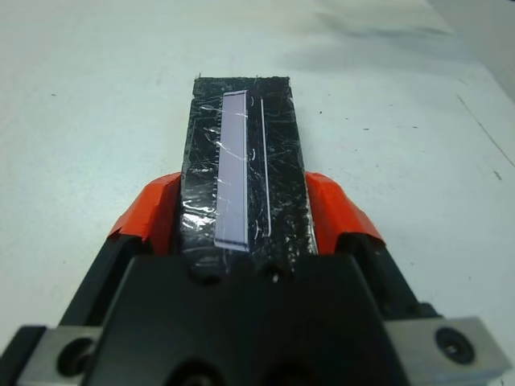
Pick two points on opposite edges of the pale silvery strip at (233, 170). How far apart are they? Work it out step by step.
Real span ≈ 1.4 cm
Edge pixels: (218, 171), (246, 170)
Apparent span = √((246 − 218)² + (171 − 170)²) = 28 px
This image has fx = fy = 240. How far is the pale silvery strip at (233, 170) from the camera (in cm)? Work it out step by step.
Depth = focal length × real span ÷ apparent span = 240 × 1.4 ÷ 28 = 12.0 cm
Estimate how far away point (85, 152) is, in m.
0.148
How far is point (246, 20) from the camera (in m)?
0.234
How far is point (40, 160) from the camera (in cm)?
14.3
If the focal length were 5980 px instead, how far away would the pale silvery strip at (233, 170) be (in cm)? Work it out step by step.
Depth = focal length × real span ÷ apparent span = 5980 × 1.4 ÷ 28 = 299.0 cm
